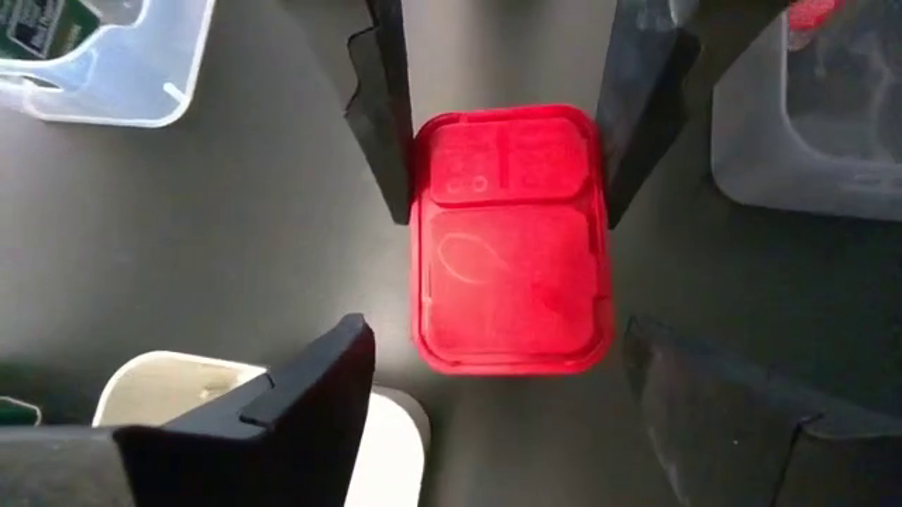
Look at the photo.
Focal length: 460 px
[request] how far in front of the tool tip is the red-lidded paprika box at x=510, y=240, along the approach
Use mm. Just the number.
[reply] 9
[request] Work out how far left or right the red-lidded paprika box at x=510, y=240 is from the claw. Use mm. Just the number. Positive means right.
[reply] +3
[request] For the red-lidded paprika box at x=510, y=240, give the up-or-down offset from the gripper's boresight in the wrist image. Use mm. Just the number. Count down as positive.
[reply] -22
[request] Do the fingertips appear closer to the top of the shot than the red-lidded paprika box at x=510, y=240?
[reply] no
